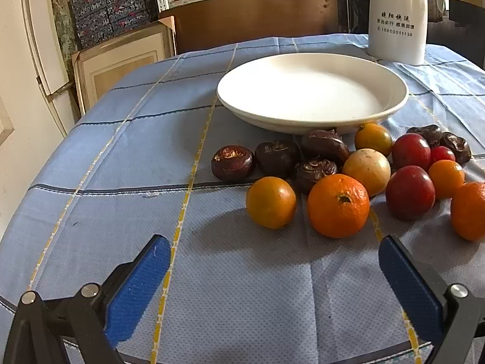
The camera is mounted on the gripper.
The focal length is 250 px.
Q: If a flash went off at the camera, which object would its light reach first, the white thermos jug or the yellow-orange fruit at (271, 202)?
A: the yellow-orange fruit
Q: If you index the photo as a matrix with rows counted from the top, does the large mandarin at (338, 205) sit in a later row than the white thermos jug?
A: yes
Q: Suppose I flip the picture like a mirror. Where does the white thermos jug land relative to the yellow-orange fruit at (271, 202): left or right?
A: left
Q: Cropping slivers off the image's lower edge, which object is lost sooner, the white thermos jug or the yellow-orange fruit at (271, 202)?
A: the yellow-orange fruit
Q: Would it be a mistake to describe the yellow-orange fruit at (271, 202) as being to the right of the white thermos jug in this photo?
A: yes
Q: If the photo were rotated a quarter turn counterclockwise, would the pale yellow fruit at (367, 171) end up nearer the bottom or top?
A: top
